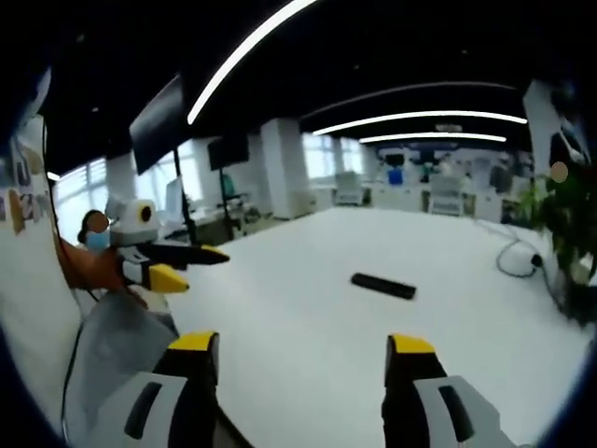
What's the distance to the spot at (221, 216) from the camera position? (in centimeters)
roughly 217.2 centimeters
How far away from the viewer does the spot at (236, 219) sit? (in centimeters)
roughly 243.9 centimeters
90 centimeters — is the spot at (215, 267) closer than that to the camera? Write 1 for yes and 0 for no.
1
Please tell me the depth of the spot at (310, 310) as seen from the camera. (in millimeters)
roughly 367 millimeters
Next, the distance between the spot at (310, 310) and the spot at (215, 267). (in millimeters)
roughly 396 millimeters
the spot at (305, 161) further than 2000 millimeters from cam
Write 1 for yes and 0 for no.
1
